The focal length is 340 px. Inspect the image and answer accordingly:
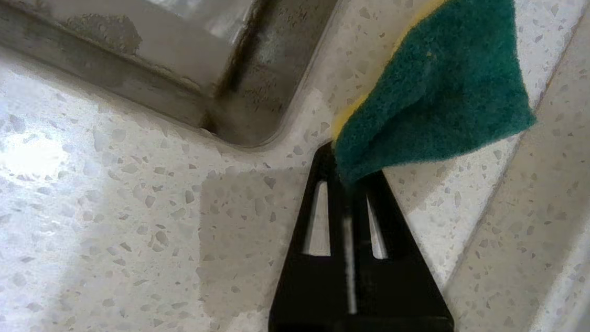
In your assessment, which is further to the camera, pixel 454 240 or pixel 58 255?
pixel 454 240

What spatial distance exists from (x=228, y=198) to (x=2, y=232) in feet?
0.224

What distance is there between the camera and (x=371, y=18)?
0.131m

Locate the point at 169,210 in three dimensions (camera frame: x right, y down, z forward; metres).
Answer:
(-0.044, 0.015, 0.120)

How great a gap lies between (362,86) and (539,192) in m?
0.090

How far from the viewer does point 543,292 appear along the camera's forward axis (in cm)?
12.3

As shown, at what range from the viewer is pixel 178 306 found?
0.416 ft

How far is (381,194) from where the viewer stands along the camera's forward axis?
0.104 meters

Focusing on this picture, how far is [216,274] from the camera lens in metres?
0.129

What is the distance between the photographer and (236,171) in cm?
12.5

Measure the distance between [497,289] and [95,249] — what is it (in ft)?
0.514

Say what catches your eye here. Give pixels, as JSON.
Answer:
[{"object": "small flat sponge", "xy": [439, 92]}]

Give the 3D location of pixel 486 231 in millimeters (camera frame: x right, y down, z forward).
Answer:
(90, 31, 155)

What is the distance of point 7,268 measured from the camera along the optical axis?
10.9 cm

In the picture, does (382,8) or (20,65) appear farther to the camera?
(382,8)

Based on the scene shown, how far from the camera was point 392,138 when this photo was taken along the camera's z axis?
0.109 m

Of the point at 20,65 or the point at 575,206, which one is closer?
the point at 20,65

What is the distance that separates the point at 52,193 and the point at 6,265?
2.6cm
